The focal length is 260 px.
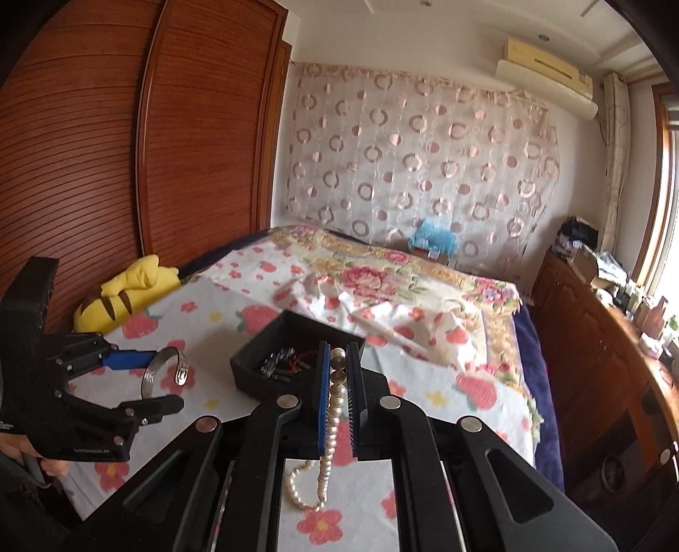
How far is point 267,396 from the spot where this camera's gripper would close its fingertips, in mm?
194

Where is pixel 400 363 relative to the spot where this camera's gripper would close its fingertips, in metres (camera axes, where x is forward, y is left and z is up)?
(0.258, -0.095, -0.084)

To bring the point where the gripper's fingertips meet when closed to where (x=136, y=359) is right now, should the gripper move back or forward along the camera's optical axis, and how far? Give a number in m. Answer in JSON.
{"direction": "forward", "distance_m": 0.049}

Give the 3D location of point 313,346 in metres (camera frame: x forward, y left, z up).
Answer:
(0.375, 0.036, -0.088)

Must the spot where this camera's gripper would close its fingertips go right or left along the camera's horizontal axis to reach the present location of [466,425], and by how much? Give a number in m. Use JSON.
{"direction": "right", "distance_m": 0.035}

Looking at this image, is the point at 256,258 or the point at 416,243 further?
the point at 416,243

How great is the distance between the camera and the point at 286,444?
6.4cm

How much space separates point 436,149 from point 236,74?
59.23 inches

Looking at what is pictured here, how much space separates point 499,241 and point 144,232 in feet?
7.364

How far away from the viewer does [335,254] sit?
1.391 metres

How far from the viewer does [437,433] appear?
0.213ft

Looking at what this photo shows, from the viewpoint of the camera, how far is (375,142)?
6.046ft

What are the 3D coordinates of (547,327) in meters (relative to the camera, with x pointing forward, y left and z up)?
(1.410, -1.487, -0.293)

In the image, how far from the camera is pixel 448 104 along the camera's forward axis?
4.920 feet

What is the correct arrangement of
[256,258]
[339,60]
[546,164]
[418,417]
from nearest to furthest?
[418,417] → [256,258] → [546,164] → [339,60]

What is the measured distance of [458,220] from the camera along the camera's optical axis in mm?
1895

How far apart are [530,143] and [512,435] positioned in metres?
2.071

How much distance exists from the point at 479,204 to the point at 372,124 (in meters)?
1.054

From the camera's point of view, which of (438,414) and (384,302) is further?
(384,302)

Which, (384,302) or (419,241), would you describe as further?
(419,241)

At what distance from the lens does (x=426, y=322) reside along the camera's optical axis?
0.939m

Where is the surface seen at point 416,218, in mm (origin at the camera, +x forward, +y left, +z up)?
(2017, -637, 546)

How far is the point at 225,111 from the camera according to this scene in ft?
2.951

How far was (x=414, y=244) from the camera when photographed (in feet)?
6.501

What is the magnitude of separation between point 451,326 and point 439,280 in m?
0.546

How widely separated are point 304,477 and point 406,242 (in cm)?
208.1

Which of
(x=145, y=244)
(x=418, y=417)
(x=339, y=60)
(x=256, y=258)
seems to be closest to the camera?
(x=418, y=417)
